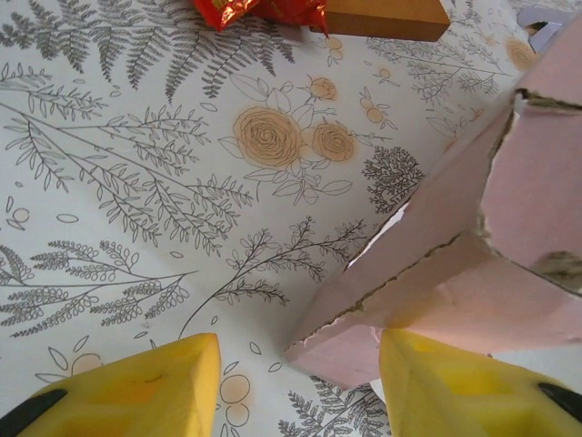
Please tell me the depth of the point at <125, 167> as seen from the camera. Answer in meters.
0.17
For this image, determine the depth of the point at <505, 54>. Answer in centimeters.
33
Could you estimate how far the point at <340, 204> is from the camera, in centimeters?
20
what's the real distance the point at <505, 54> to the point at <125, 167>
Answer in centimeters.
35
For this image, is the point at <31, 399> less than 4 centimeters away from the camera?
No.
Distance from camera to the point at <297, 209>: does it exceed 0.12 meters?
Yes.
